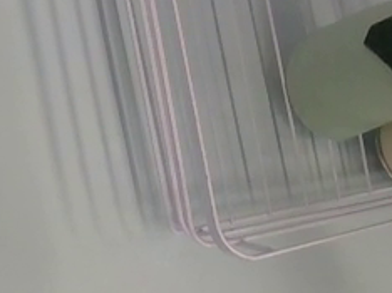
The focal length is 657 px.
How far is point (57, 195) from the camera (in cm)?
39.2
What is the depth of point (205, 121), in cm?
43.9
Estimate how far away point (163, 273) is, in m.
0.419
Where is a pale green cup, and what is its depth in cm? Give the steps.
Position in the image: (335, 82)
Edge pixels: (344, 17), (386, 122)
Apparent size = sqrt((386 - 344)**2 + (122 - 17)**2) = 113 px
Real size ~ 7.2 cm
Depth = focal length * real size / apparent size = 657 * 7.2 / 113 = 41.9 cm
